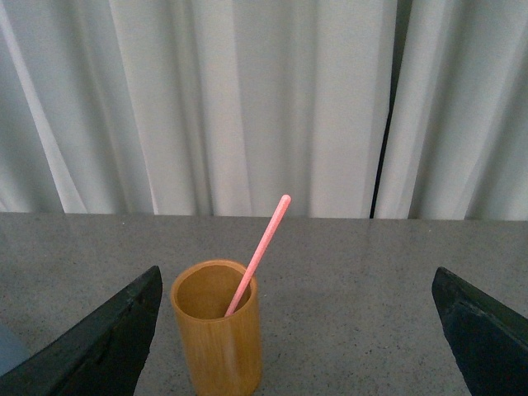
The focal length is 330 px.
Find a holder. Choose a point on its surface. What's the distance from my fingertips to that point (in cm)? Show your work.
Where the fingertips would meet: at (290, 276), depth ≈ 10.0 cm
Holder: at (216, 346), depth ≈ 28.9 cm
Ahead = object depth - fingertip depth = 28.9 - 10.0 = 18.9 cm
Right of the fingertips ≈ -5.0 cm
Down from the fingertips ≈ 10.6 cm
Total distance = √(ahead² + right² + down²) = √(18.9² + (-5.0)² + 10.6²) = 22.2 cm
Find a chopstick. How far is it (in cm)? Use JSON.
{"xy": [259, 247], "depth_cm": 30.8}
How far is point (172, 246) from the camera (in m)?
0.584
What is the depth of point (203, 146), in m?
0.630
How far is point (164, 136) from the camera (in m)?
0.581
